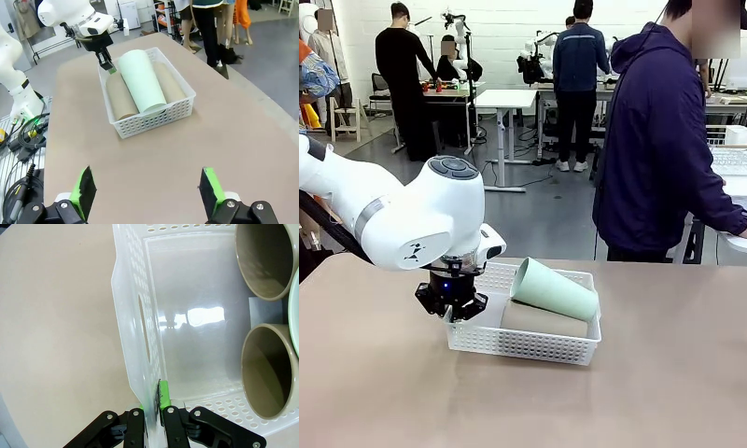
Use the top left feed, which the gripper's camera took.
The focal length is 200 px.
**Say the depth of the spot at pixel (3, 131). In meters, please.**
0.76 m

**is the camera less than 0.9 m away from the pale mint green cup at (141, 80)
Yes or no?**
yes

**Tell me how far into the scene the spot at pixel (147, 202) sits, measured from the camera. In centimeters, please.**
35 cm

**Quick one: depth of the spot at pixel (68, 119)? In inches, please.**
23 in

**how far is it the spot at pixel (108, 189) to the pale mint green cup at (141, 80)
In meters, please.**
0.25 m

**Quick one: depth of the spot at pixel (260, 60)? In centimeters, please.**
222 cm

